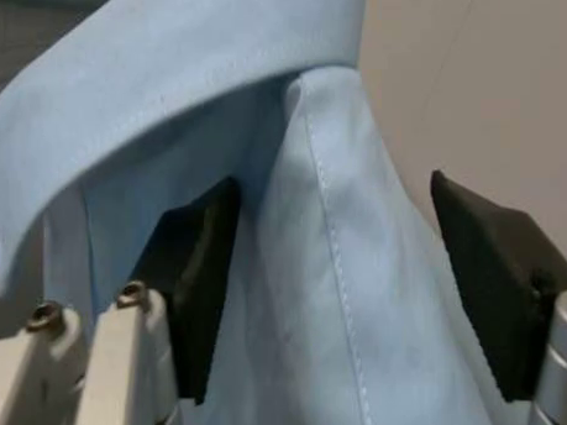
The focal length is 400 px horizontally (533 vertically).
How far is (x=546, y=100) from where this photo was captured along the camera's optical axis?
1.832 feet

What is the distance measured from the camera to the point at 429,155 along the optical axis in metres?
0.74

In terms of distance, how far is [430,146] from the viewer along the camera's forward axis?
0.73m

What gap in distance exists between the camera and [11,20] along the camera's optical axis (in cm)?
127.7

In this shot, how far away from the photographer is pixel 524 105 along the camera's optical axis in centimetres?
58.4

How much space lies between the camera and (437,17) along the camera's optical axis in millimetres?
676

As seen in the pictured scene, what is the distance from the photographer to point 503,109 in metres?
0.61

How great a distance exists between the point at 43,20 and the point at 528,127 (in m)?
1.42

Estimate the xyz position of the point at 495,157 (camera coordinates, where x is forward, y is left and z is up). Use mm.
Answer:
(632, -345, 67)

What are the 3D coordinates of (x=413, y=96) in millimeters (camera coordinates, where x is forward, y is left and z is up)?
(744, -245, 164)

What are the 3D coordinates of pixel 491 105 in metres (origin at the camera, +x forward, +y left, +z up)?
(0.625, -0.333, 0.129)

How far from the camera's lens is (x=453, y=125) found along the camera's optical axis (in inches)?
26.90

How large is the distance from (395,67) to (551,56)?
10.86 inches

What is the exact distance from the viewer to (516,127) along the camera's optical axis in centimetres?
59.8

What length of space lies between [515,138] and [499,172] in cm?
4.8
